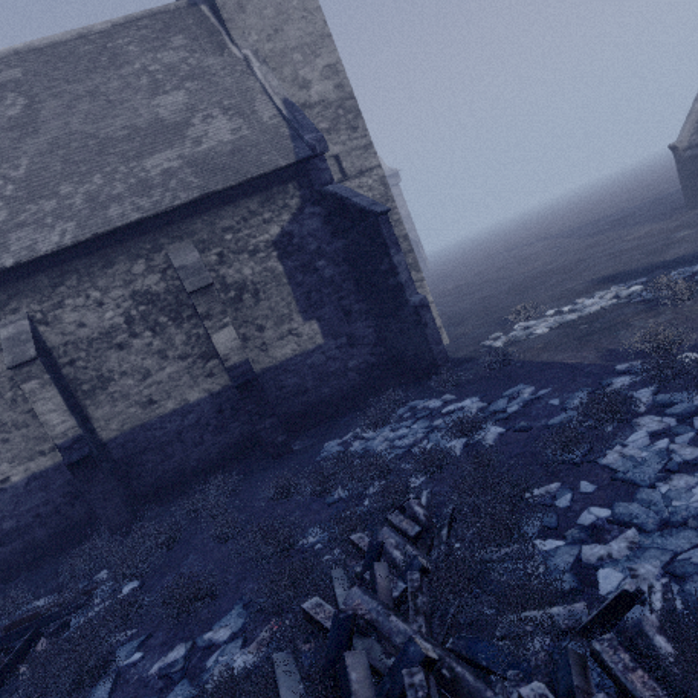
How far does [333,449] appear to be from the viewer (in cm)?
1141

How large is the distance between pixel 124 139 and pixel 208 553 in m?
11.4

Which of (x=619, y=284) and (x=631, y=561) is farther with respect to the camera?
(x=619, y=284)

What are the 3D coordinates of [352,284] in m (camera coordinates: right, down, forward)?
(0.14, -1.80, 14.58)

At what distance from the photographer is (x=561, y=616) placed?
12.9ft

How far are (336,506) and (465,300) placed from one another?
20.9 metres

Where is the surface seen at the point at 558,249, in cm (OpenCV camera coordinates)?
(1364, -629, 3176)

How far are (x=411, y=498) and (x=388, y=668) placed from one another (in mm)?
2764

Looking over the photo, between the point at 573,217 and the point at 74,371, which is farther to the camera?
the point at 573,217

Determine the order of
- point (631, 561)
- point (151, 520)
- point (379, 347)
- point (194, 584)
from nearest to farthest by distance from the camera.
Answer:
point (631, 561), point (194, 584), point (151, 520), point (379, 347)

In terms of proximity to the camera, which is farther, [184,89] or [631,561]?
[184,89]

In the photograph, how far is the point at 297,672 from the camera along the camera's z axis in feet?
14.3

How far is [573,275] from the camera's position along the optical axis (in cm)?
2052

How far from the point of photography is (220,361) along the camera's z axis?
13.7 meters

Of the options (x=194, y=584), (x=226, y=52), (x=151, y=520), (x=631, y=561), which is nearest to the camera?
(x=631, y=561)

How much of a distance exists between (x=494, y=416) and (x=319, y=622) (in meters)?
5.88

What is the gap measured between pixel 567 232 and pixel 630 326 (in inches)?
1280

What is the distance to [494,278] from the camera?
31.4 metres

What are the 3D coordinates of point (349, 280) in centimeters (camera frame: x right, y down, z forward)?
(5, -192, 1456)

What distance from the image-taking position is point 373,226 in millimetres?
13471

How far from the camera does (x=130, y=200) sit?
13.1m

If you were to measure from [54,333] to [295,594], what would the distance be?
1012 centimetres

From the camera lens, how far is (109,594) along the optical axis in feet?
29.1
